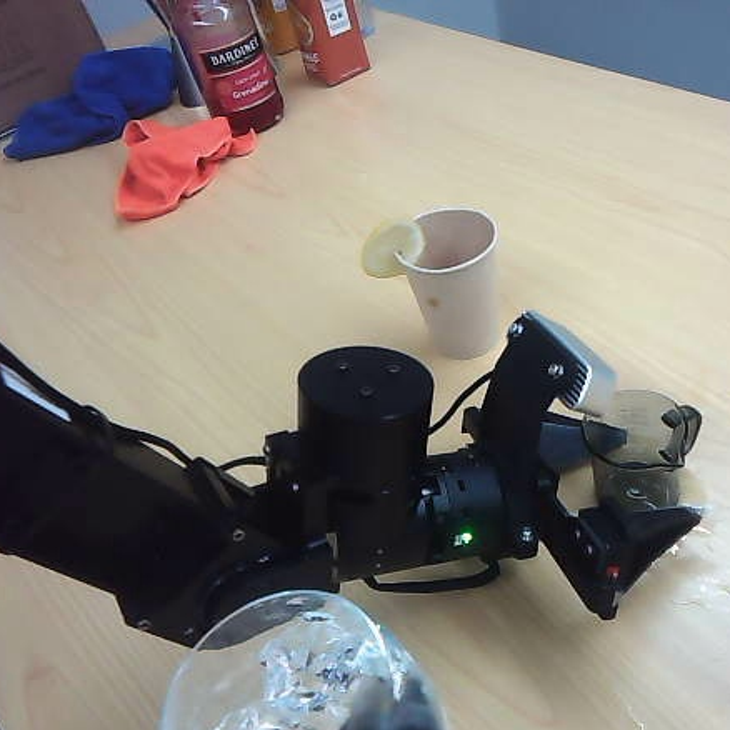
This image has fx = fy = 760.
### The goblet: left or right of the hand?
Left.

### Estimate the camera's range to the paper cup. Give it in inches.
20 in.

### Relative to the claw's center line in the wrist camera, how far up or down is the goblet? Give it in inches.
Down 4 in.

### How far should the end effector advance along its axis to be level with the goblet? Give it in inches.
3 in.

